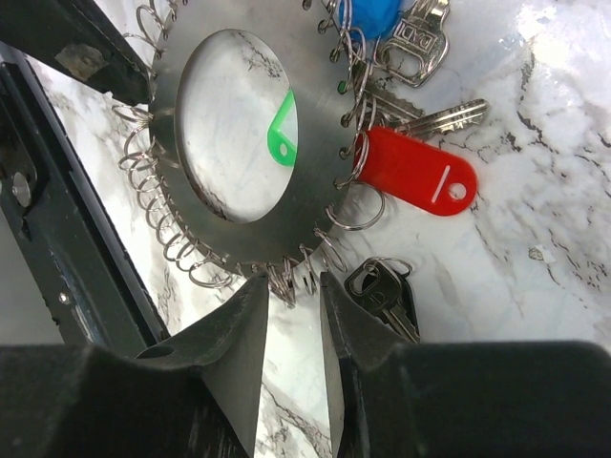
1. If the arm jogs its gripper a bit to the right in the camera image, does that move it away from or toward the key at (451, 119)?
toward
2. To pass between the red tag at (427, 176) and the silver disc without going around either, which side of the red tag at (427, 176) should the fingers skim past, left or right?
left
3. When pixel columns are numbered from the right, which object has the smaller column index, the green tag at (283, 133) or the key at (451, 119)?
the key
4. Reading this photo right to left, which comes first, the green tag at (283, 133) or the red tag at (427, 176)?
the red tag
